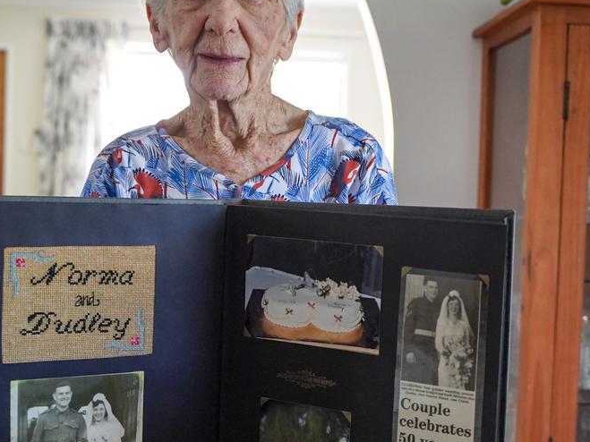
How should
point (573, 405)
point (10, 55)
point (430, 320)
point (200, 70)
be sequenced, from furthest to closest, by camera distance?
point (10, 55) > point (573, 405) > point (200, 70) > point (430, 320)

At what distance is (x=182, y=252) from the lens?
1.99ft

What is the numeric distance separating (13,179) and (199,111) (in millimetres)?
5469

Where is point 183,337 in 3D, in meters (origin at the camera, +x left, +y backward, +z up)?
(0.09, -0.61, -0.10)

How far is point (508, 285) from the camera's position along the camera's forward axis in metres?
0.53

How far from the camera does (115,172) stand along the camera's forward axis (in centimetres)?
91

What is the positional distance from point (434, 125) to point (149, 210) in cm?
160

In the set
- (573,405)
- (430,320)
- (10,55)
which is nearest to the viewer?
(430,320)

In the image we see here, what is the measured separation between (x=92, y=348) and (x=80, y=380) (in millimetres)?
26

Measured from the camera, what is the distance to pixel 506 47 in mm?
1994

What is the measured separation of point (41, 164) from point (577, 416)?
16.4 feet

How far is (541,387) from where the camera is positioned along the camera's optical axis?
1836 millimetres

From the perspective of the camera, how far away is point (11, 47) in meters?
5.97

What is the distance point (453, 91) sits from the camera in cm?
209

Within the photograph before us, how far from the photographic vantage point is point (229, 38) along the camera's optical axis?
0.91m

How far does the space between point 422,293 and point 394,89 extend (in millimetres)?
1571

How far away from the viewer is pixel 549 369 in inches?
72.3

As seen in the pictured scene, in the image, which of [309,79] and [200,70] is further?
[309,79]

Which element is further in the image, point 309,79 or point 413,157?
point 309,79

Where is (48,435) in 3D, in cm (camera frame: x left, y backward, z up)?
(19, -56, -16)

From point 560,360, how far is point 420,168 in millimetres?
622

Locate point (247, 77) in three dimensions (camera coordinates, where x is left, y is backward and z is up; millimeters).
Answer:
(59, -937, 180)

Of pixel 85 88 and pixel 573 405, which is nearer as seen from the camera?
pixel 573 405
